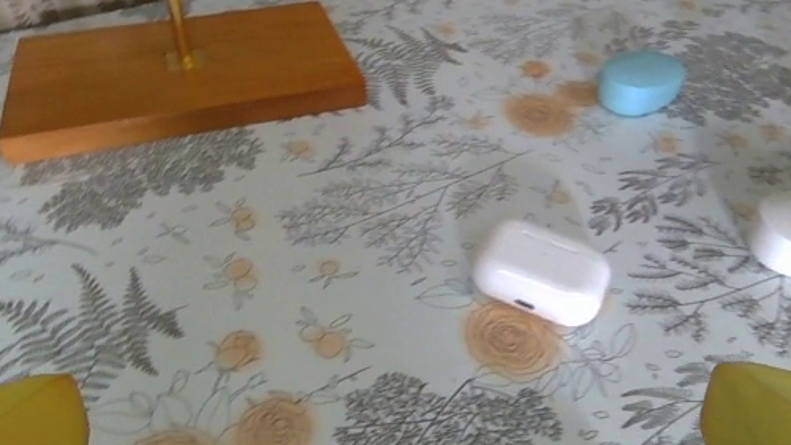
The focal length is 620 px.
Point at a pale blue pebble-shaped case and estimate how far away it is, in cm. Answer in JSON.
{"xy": [639, 83], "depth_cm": 38.3}
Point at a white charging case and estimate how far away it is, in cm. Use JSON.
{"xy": [530, 268], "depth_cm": 26.9}
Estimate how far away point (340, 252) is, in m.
0.30
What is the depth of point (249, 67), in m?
0.40
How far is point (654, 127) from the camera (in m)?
0.39
